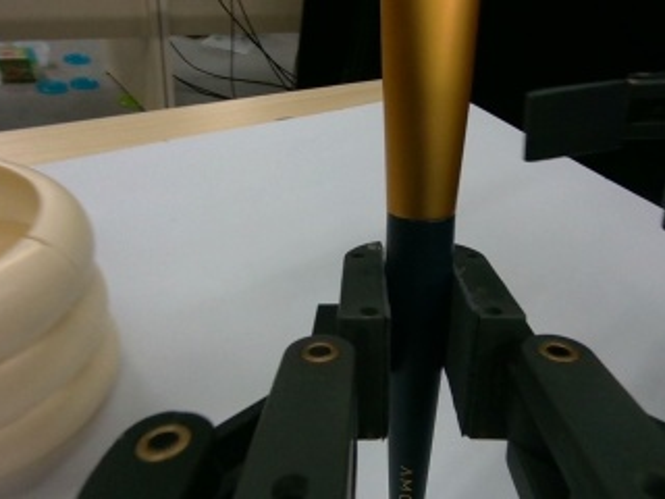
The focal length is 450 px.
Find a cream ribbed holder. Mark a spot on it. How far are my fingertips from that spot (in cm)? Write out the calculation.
Where the fingertips would meet: pixel (412, 279), depth ≈ 11.4 cm
Cream ribbed holder: pixel (25, 348), depth ≈ 15.3 cm
Forward = object depth − fingertip depth = 15.3 − 11.4 = 3.9 cm
Right of the fingertips ≈ -12.8 cm
Down from the fingertips ≈ 2.6 cm
Total distance = √(forward² + right² + down²) = √(3.9² + (-12.8)² + 2.6²) = 13.6 cm
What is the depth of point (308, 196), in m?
0.375
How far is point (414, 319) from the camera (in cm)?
9.0
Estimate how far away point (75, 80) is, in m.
1.827
